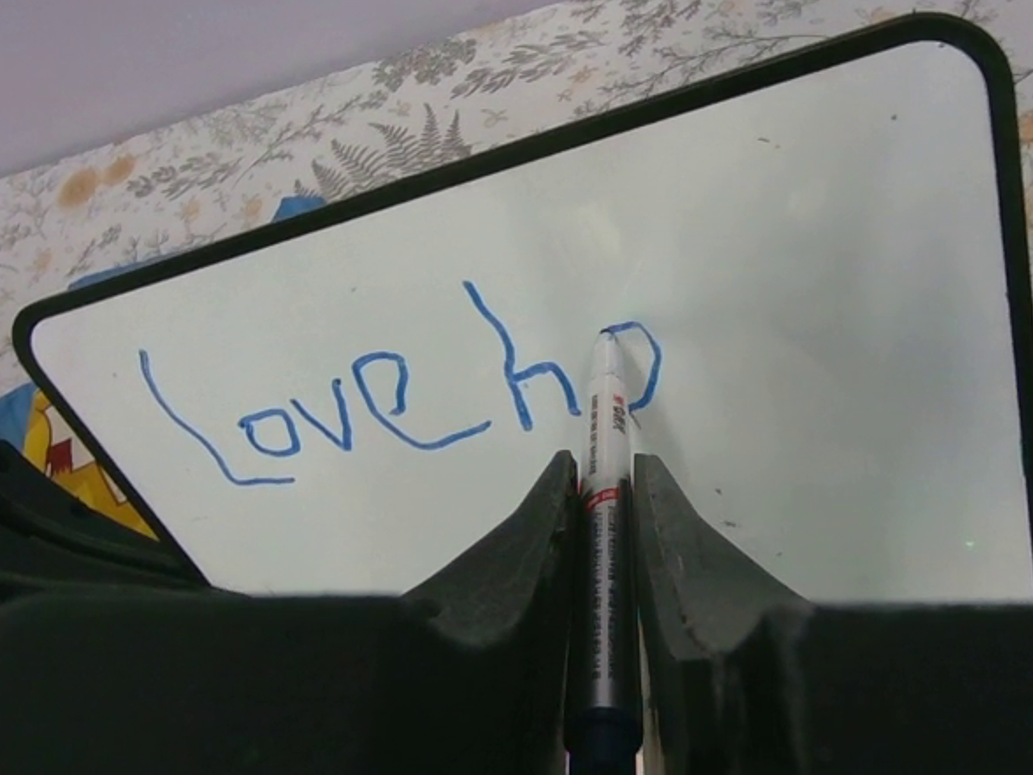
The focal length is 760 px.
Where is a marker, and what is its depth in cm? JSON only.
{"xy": [603, 688], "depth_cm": 9.2}
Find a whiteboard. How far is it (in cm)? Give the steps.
Position in the image: (318, 380)
Endpoints: (36, 379), (1028, 305)
Size in the image = sqrt((1028 - 36)^2 + (379 - 305)^2) = 995 px
Real size ≈ 29.5 cm
Distance from the camera = focal length * real size / size in the image = 760 * 29.5 / 995 = 22.5 cm
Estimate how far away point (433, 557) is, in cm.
26.4
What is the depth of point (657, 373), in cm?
21.0
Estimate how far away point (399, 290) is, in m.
0.210
